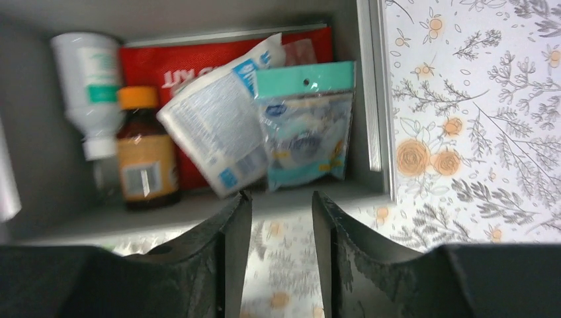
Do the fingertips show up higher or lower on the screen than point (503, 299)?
higher

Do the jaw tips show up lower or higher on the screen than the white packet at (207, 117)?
lower

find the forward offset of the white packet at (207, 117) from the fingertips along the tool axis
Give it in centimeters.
8.0

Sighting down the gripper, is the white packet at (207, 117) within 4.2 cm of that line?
no

